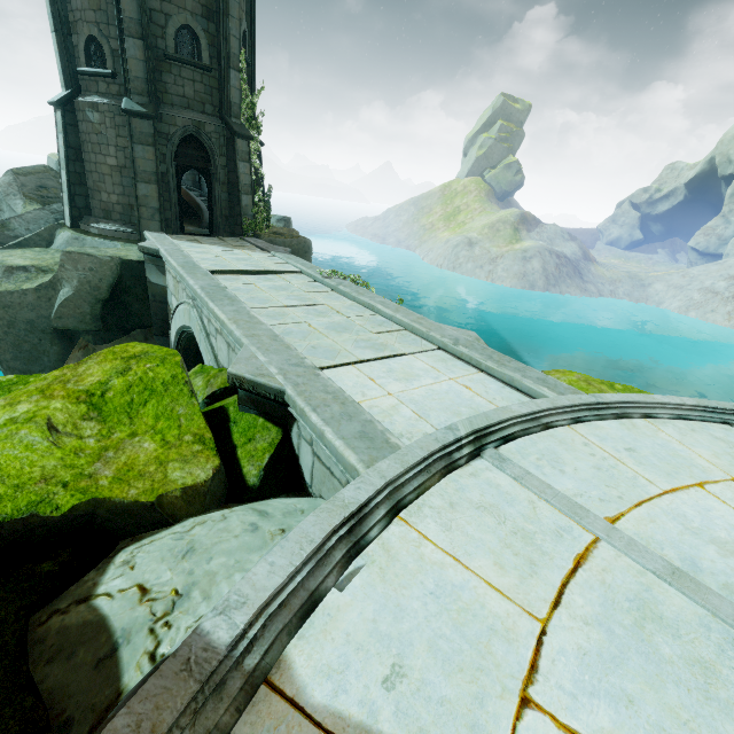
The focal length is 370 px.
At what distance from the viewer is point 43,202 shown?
1588 cm

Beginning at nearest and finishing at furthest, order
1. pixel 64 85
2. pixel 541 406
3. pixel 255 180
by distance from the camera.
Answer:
pixel 541 406 < pixel 64 85 < pixel 255 180

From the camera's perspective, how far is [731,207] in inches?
1929

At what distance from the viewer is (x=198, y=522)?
3668 mm

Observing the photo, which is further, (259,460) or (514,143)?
(514,143)

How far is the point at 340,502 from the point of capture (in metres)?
2.99

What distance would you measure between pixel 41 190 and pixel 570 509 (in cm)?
2244

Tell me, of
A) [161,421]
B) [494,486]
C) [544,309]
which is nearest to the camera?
[494,486]

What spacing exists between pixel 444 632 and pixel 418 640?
0.19 metres

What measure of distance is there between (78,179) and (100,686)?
17407mm

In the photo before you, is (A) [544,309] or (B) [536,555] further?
(A) [544,309]

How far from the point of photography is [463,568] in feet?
9.23

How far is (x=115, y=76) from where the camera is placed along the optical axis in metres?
12.4

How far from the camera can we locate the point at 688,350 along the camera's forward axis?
120 ft

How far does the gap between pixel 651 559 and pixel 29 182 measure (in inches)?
916

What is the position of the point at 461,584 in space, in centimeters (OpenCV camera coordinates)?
(69, 159, 269)

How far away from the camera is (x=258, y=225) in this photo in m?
15.8

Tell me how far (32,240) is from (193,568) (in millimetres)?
17372

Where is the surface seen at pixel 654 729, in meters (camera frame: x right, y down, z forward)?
(1.61, 2.03, 2.05)

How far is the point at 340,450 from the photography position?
3.71m

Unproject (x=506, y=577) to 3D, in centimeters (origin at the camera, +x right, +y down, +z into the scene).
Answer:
(106, 160, 279)

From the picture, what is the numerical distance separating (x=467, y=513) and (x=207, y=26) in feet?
57.4

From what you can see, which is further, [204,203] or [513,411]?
[204,203]
